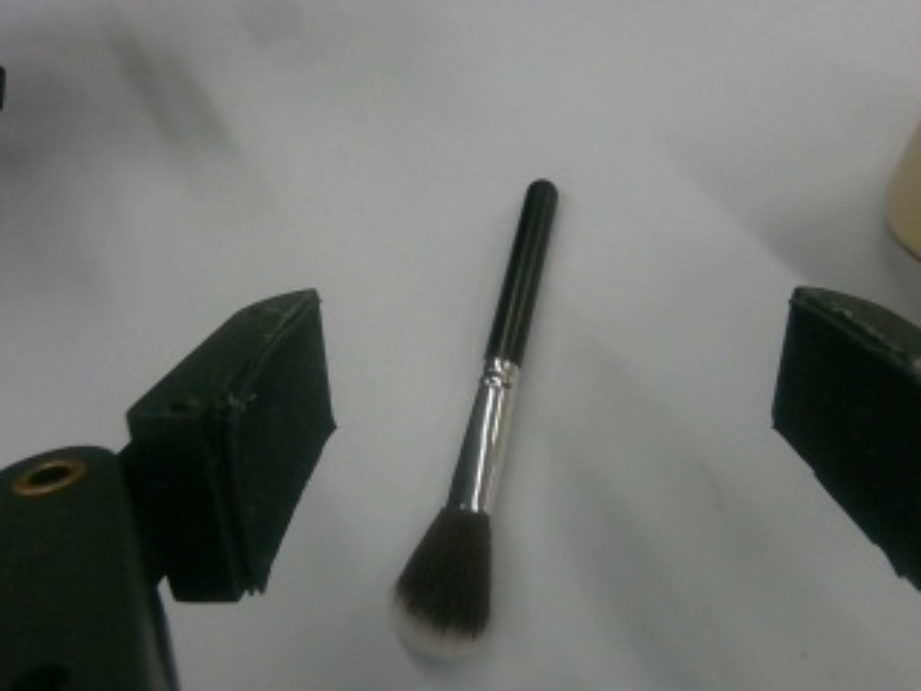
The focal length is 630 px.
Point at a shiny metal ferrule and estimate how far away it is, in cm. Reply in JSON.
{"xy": [482, 453], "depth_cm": 17.9}
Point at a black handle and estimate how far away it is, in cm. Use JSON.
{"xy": [516, 309], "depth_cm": 20.0}
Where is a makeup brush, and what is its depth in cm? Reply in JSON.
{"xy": [444, 583], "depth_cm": 15.7}
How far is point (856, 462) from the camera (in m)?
0.085
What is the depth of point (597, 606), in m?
0.163
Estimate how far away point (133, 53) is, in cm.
30.9
